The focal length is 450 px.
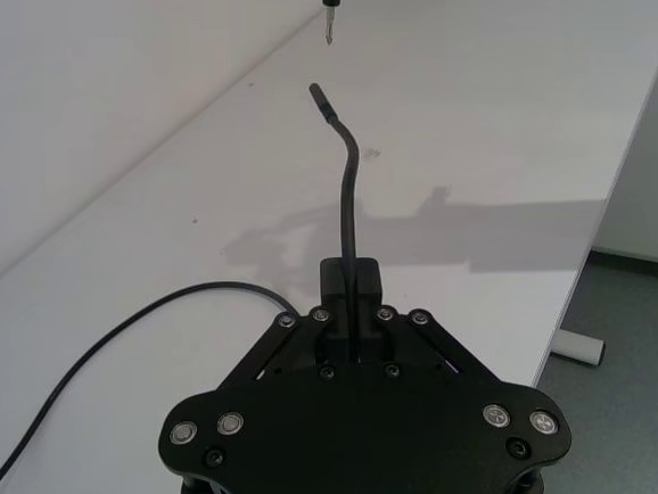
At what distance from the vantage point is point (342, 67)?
0.61m

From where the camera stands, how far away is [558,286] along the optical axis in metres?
0.28

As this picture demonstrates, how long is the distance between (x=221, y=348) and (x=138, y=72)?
0.41m

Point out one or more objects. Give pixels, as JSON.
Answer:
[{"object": "cable", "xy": [346, 195]}]

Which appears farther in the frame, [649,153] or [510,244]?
[649,153]

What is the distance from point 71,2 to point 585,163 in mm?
534

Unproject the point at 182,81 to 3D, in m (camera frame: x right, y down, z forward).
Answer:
(-0.200, -0.227, 0.614)

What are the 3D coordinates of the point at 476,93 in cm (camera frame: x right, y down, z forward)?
(15.4, -16.0, 46.5)

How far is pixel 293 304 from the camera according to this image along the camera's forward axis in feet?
1.10

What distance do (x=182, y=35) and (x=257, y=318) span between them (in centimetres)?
44.5

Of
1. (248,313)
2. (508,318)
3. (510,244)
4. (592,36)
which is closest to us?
(508,318)

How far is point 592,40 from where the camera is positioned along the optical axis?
0.47m

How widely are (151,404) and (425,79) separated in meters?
0.44

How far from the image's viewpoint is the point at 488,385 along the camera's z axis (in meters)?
0.11

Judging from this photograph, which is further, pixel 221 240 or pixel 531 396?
pixel 221 240

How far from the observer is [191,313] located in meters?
0.36

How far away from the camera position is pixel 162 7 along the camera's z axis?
56.0cm

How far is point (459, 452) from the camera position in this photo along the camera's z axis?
0.09 m
